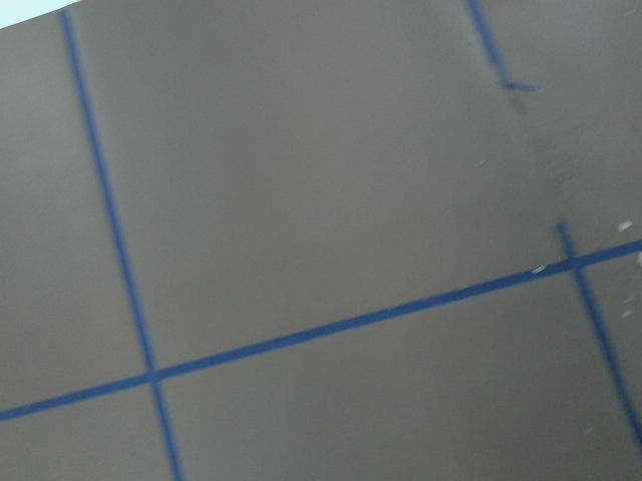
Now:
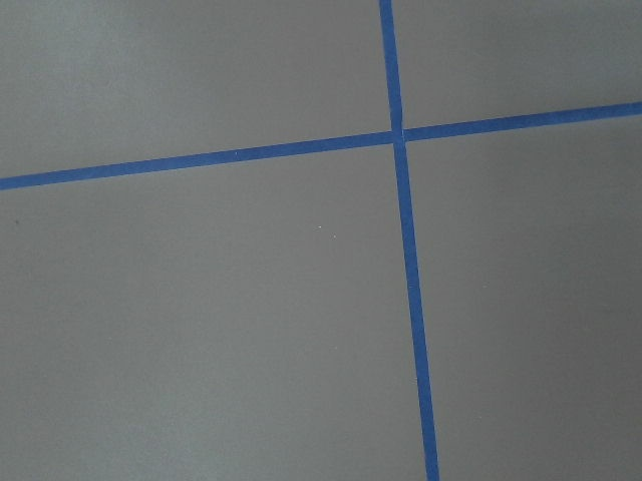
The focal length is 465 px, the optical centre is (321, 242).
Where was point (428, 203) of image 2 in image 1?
[185, 431]
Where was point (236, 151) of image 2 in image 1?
[25, 407]
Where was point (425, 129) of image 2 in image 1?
[174, 368]
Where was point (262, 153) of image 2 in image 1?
[46, 406]
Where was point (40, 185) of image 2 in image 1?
out of view
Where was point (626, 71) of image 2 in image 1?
[324, 297]
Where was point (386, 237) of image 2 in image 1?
[155, 466]
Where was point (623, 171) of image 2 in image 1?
[336, 381]
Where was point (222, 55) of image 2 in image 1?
[7, 327]
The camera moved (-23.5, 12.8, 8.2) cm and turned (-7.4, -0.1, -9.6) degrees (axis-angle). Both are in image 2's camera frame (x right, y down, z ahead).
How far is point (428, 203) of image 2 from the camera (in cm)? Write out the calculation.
Same point in image 1: (185, 431)
Lens distortion: small
With the camera's turn undone = (185, 431) rotated by (7.4, 0.1, 9.6) degrees = (168, 341)
Shift in x = 168 - 428 = -260 px
Pixels from centre = 168 - 321 = -153 px
Depth = (focal length * move right - pixels from centre * move ahead) / shift = (465 * (-23.5) - (-153) * 8.2) / (-260) = (-10927.5 - (-1254.6)) / (-260) = -9672.9 / (-260) = 37.2 cm
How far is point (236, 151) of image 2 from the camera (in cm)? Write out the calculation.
Same point in image 1: (25, 407)
Lens distortion: small
With the camera's turn undone = (25, 407) rotated by (7.4, 0.1, 9.6) degrees = (17, 293)
Shift in x = 17 - 236 = -219 px
Pixels from centre = 17 - 321 = -304 px
Depth = (focal length * move right - pixels from centre * move ahead) / shift = (465 * (-23.5) - (-304) * 8.2) / (-219) = (-10927.5 - (-2492.8)) / (-219) = -8434.7 / (-219) = 38.5 cm
